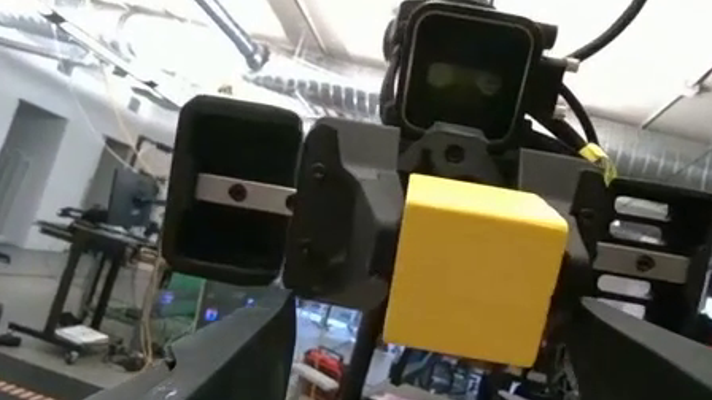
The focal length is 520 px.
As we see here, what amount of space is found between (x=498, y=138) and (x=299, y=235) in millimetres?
87

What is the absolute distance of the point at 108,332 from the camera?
338.3 centimetres

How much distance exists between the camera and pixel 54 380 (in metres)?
2.825

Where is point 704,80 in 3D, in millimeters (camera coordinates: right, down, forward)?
(1992, -688, 2827)

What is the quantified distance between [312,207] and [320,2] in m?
3.402

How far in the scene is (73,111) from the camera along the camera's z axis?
13.822ft

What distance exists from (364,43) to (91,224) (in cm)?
215.4

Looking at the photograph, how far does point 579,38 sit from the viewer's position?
284.3 cm

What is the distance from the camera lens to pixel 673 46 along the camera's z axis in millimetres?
2680

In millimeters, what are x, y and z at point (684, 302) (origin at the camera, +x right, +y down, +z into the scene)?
(116, 36, 171)

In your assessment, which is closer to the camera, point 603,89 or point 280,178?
point 280,178

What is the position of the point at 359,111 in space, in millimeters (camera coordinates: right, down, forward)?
(34, -618, 3689)

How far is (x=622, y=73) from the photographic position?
2.995 meters

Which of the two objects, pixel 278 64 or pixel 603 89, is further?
pixel 278 64

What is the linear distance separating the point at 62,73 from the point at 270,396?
4.849 m

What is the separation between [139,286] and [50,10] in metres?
2.038

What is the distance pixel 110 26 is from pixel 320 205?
4376 millimetres

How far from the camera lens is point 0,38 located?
4013mm

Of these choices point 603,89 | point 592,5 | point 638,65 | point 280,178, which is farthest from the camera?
point 603,89

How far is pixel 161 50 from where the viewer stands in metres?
4.009

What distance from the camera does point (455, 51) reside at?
0.191 meters

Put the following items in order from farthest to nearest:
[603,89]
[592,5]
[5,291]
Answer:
[5,291] > [603,89] > [592,5]

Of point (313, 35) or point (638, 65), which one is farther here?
point (313, 35)
